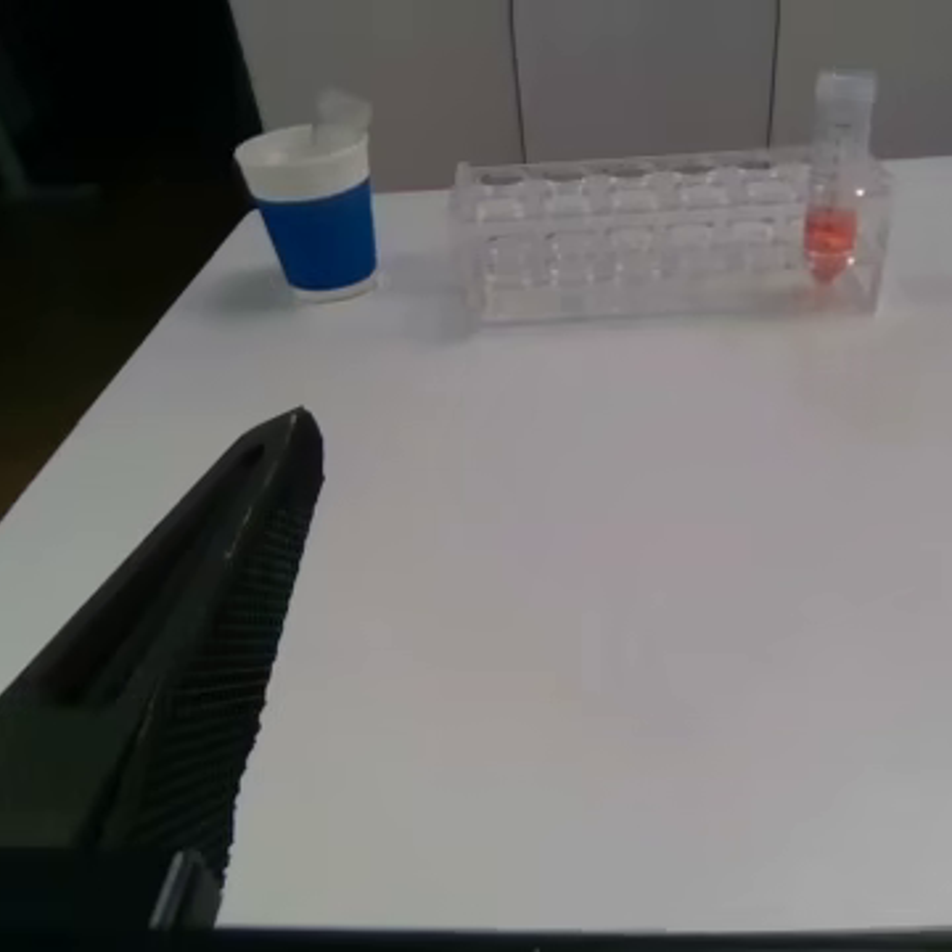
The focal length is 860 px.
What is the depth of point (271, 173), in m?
0.486
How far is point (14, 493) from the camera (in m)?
1.697
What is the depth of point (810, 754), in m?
0.264
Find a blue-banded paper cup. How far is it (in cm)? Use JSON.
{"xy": [302, 162], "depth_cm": 48.2}
